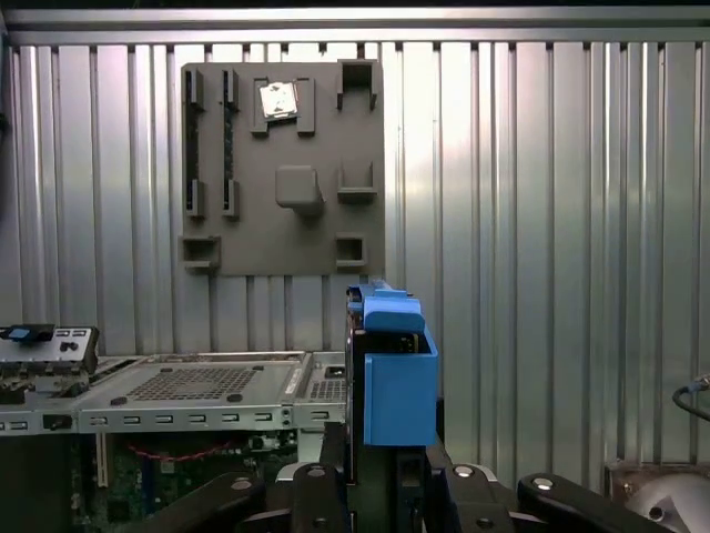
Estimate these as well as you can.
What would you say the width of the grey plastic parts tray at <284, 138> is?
The true width of the grey plastic parts tray at <284, 138> is 19.8cm.
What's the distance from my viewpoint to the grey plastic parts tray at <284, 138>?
The grey plastic parts tray at <284, 138> is at a depth of 44.5cm.
